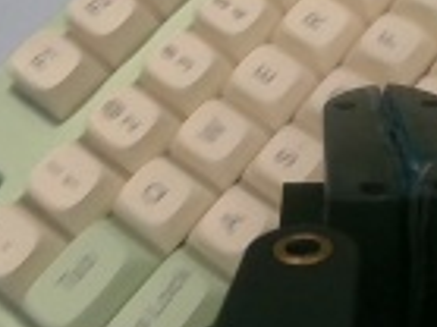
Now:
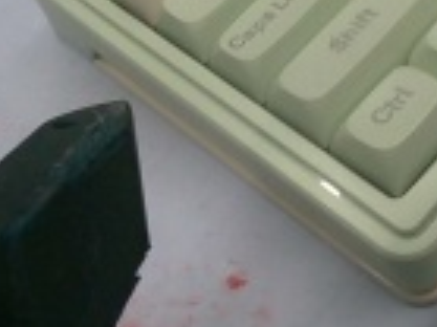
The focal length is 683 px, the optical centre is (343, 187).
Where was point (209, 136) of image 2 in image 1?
out of view
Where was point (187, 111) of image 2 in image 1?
out of view
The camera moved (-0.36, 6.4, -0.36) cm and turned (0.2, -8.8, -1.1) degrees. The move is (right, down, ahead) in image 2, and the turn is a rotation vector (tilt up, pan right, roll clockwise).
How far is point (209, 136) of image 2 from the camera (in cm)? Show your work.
Same point in image 1: out of view, so can't triangulate
Estimated depth ≈ 15.6 cm
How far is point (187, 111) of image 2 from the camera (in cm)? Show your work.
Same point in image 1: out of view, so can't triangulate
Estimated depth ≈ 15.6 cm
